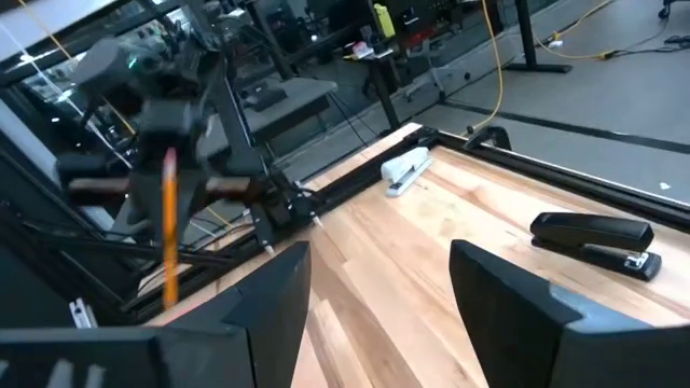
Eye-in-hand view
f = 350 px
Q1. I need the distance between the fingertips and the pencil near 168,233. A rough figure will do. Write numbers in words.
A1. Twenty-six centimetres

